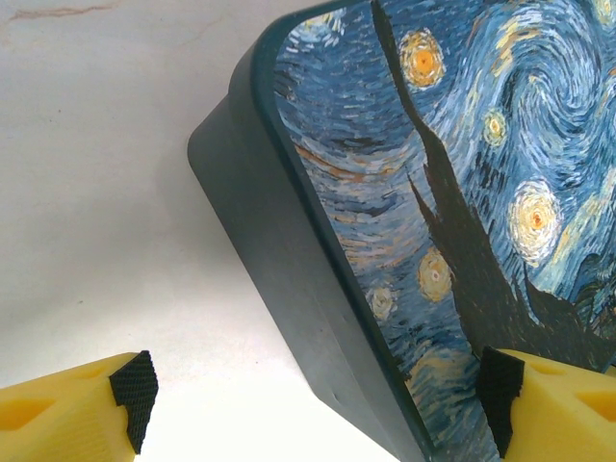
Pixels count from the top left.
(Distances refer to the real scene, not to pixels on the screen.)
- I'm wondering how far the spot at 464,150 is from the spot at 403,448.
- 7.2 cm.
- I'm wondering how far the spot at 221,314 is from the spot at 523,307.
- 9.6 cm.
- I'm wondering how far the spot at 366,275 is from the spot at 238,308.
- 7.7 cm.
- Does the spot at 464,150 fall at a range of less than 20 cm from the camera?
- Yes.
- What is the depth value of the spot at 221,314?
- 13.6 cm.
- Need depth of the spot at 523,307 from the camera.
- 9.7 cm.
